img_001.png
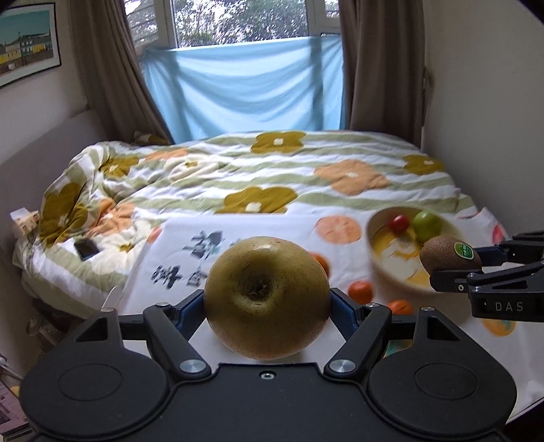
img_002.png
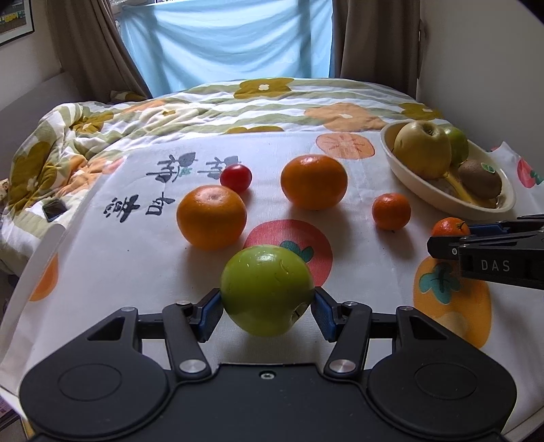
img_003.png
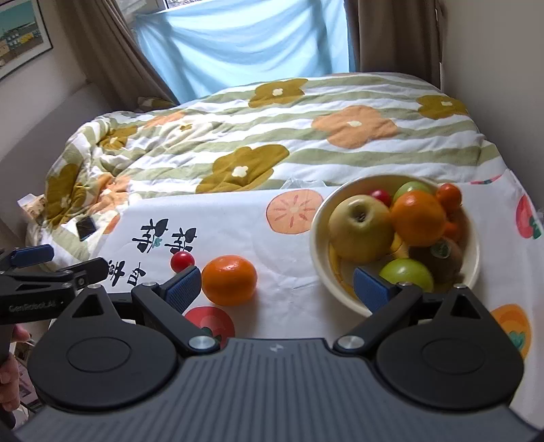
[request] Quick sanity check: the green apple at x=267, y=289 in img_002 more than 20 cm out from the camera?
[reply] No
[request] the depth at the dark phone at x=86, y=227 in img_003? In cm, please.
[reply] 74.9 cm or so.
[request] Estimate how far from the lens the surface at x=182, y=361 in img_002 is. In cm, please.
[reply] The depth is 6.3 cm.
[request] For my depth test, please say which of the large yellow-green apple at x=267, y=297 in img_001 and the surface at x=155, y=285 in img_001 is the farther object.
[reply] the surface at x=155, y=285 in img_001
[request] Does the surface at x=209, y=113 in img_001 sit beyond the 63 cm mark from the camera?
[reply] Yes
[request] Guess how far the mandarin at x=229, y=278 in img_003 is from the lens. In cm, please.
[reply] Somewhere near 24.6 cm.
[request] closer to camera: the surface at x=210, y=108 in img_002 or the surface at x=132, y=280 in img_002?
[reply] I'd say the surface at x=132, y=280 in img_002.
